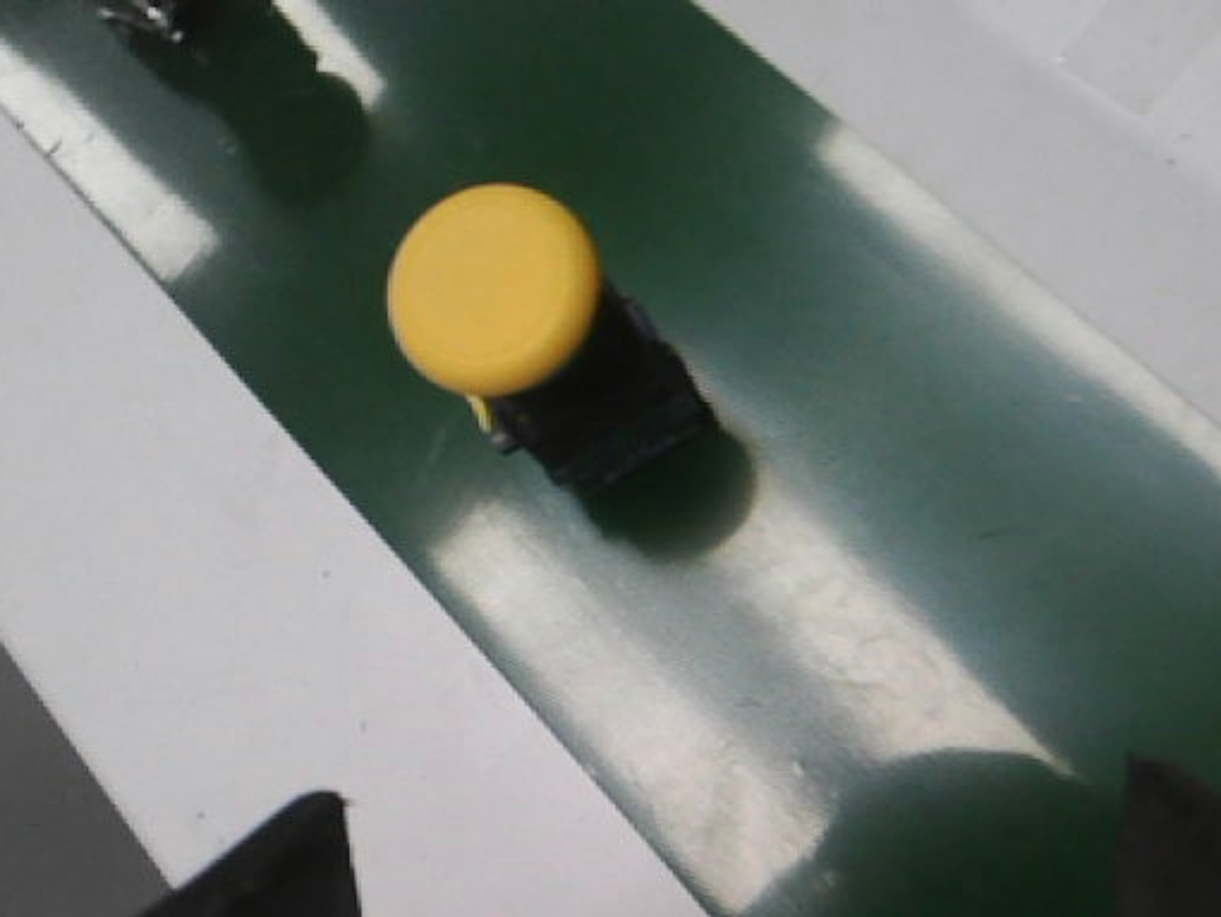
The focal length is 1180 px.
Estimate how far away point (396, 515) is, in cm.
27.9
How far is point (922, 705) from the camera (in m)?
0.246
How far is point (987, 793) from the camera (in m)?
0.240
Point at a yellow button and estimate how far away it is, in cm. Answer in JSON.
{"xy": [496, 269], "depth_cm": 18.8}
